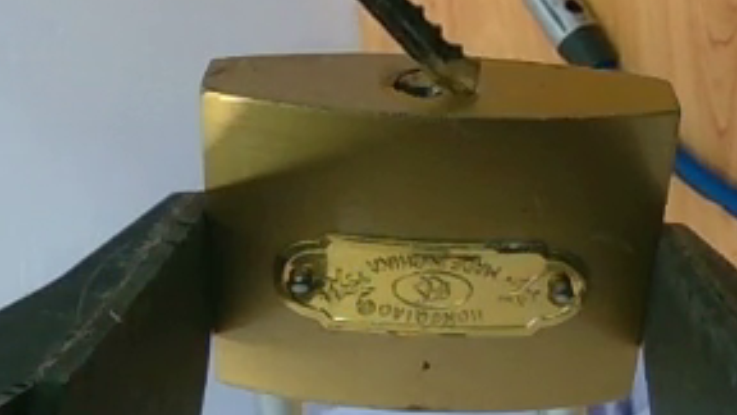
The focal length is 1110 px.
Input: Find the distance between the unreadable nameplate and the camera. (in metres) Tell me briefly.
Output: 0.132 m from the camera.
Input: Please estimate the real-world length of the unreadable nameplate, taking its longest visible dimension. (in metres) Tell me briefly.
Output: 0.036 m.
